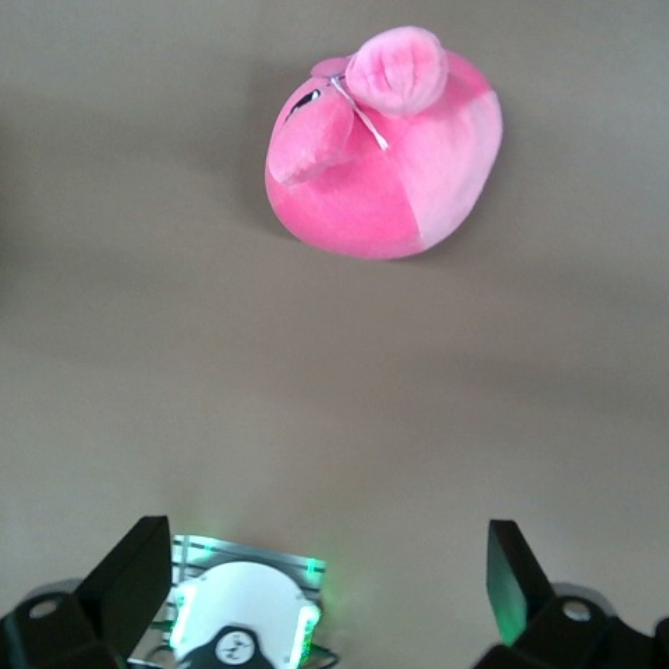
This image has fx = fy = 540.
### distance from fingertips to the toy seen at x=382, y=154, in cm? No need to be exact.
24 cm

